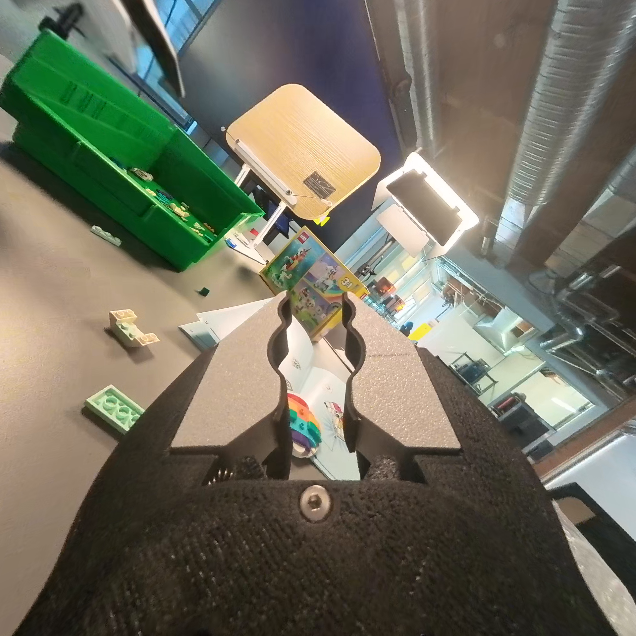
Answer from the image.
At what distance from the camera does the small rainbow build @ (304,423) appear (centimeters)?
24.6 cm
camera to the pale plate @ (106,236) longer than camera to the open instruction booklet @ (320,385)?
No
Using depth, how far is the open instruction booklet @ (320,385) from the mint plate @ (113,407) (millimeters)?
235 mm
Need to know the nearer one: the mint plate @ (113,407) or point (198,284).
The mint plate @ (113,407)
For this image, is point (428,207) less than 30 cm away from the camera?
No
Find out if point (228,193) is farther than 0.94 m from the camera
No
